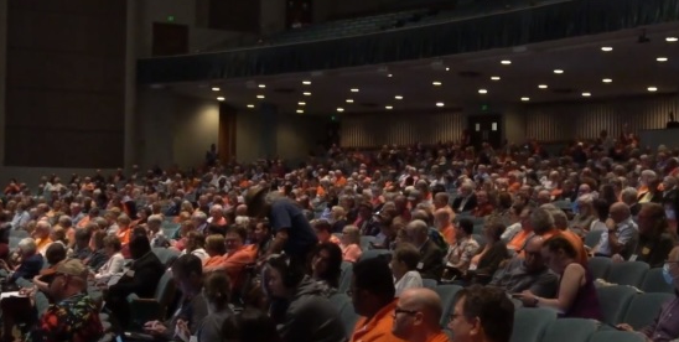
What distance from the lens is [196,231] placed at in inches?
478

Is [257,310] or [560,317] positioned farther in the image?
[560,317]

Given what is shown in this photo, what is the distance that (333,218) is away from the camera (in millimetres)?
13308

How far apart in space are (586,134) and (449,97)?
10.9 feet

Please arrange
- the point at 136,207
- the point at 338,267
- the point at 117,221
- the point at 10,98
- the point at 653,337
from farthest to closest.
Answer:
the point at 10,98 > the point at 136,207 > the point at 117,221 > the point at 338,267 > the point at 653,337

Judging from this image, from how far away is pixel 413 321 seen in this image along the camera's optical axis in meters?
4.23

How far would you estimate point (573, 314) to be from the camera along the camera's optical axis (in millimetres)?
5987

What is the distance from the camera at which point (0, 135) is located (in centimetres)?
2669

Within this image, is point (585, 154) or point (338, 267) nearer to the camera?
point (338, 267)

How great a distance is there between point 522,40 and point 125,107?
12.4 meters

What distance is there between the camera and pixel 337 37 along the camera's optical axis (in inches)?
890

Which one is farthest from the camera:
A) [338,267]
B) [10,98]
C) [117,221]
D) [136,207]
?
[10,98]

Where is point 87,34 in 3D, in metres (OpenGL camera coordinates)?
(-5.92, 3.22, -27.31)

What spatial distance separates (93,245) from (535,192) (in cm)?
502

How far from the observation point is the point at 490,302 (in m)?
3.64

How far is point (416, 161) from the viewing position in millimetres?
22508

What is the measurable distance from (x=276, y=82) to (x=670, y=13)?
36.7 feet

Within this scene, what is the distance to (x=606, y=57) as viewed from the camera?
781 inches

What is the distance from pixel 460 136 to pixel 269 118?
497cm

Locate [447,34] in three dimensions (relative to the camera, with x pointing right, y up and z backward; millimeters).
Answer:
(1867, 2358, -20059)

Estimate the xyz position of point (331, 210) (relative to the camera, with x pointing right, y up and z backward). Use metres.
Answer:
(-0.10, -0.47, -13.99)

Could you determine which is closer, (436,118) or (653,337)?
(653,337)

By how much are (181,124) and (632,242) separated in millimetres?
21432
